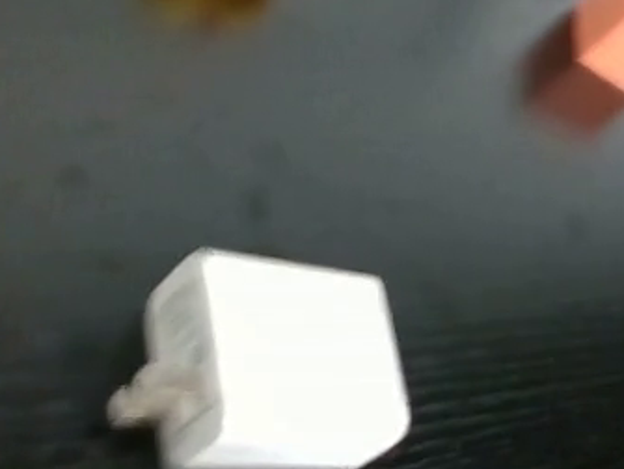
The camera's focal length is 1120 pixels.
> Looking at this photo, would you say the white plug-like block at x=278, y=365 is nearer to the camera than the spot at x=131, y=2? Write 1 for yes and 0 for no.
1
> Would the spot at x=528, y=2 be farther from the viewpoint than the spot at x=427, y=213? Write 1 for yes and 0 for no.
1
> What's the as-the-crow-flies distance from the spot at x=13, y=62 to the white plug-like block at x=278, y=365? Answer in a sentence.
Between the spot at x=13, y=62 and the white plug-like block at x=278, y=365, the distance is 10.9 cm.
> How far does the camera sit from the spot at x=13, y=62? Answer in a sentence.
The spot at x=13, y=62 is at a depth of 29.9 cm.
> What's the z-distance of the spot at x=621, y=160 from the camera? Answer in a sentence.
The camera is separated from the spot at x=621, y=160 by 45.5 cm.
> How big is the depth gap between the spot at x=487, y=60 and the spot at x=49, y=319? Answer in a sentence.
Along the viewing axis, the spot at x=487, y=60 lies beyond the spot at x=49, y=319 by 16.9 cm.
